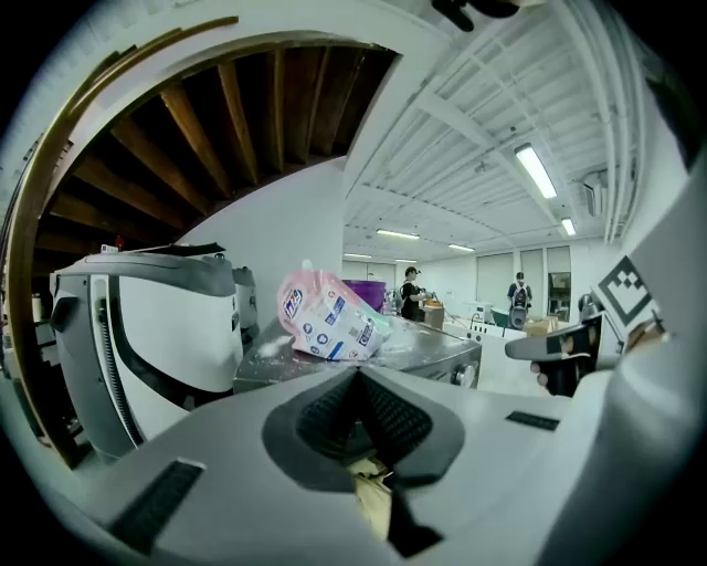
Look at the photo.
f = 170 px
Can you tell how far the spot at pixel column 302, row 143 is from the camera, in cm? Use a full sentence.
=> The spot at pixel column 302, row 143 sits 118.2cm from the camera.
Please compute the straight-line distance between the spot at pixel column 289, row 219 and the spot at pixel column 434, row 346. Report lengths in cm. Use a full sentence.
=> The spot at pixel column 434, row 346 lies at a distance from the spot at pixel column 289, row 219 of about 164.0cm.
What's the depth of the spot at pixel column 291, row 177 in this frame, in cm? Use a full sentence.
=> The spot at pixel column 291, row 177 is at a depth of 148.4cm.
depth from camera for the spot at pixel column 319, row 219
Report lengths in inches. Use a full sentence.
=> Relative to the camera, the spot at pixel column 319, row 219 sits at a depth of 66.1in.
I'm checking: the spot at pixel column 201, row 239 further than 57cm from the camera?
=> Yes.
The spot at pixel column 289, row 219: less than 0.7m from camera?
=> No.
